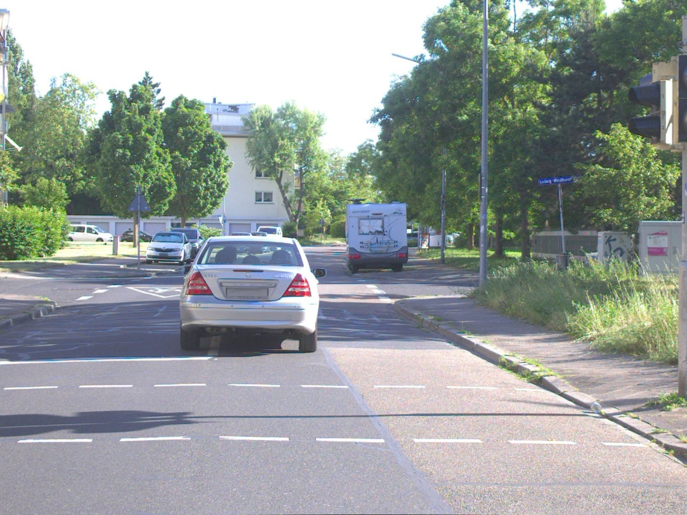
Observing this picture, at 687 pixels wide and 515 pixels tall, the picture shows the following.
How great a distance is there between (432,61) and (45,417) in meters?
45.2

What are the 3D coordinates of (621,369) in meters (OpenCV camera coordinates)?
(3.10, 1.24, 16.34)

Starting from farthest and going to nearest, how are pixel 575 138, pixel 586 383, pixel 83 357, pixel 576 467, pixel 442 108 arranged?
pixel 442 108 → pixel 575 138 → pixel 83 357 → pixel 586 383 → pixel 576 467

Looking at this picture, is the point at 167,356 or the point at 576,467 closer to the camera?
the point at 576,467

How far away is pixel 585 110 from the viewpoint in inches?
1826

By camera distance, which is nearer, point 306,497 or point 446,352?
point 306,497

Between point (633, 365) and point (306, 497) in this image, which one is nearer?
point (306, 497)

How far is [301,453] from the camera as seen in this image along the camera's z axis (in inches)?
402

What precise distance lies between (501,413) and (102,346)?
818 cm

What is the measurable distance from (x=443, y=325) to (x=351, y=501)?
52.8 ft

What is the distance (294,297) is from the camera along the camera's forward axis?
55.5 ft

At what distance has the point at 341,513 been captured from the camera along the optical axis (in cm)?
806

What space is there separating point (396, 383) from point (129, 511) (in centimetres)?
712

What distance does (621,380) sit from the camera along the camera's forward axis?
15083 mm

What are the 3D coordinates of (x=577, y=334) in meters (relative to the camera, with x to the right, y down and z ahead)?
(3.37, 1.11, 21.13)

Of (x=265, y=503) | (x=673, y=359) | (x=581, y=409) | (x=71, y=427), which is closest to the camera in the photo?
(x=265, y=503)

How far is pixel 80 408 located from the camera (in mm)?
12569

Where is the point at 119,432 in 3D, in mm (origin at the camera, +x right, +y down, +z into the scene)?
(-1659, 1290, 10915)

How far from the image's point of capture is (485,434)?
11.4 meters

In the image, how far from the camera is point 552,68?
50.1 m

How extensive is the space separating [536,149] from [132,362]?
37242mm

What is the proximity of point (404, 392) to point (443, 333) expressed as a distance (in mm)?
9482

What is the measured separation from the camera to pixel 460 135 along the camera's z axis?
57.8 metres
